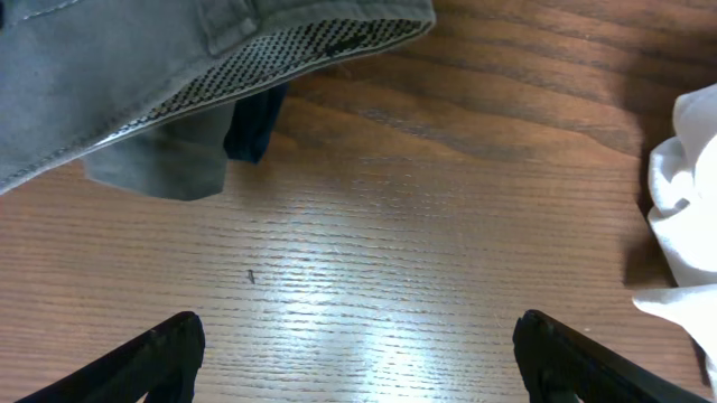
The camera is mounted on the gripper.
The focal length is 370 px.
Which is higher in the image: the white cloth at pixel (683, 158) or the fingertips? The white cloth at pixel (683, 158).
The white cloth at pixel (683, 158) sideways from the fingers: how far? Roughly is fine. Right: 15 cm.
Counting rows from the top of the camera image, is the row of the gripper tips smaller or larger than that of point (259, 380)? Smaller.
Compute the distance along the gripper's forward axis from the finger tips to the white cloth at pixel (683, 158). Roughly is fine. About 8 cm.
